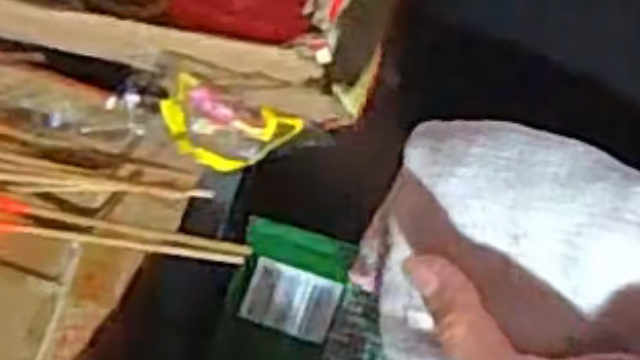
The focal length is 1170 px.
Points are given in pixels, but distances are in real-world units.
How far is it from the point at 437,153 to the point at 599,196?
0.063 meters

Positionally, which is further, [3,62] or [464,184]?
[3,62]

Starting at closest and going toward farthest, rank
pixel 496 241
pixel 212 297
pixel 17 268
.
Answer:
pixel 496 241, pixel 17 268, pixel 212 297

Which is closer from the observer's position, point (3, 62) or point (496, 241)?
point (496, 241)

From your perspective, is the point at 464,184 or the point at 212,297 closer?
the point at 464,184

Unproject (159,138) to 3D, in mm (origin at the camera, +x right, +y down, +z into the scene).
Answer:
(-72, -19, 545)

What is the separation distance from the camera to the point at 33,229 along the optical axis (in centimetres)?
55.1

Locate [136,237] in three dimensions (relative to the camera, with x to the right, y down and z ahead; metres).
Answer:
(-0.082, 0.026, 0.547)

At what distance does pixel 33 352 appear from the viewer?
555mm

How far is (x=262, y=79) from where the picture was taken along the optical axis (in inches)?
21.58

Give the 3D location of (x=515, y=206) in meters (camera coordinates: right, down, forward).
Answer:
(0.071, 0.010, 0.421)

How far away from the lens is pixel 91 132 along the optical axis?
54.9 cm

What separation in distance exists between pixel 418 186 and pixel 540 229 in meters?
0.052

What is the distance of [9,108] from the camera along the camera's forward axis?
0.561 metres

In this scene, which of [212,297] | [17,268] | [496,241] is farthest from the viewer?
[212,297]

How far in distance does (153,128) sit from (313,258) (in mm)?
146

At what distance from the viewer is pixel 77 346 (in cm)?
57.1

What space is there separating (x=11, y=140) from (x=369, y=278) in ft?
0.657

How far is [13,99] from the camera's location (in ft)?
1.844

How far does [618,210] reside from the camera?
1.346 ft

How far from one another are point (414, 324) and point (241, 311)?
0.233 meters

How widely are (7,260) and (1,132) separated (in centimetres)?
5.9

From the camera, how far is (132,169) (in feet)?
1.792
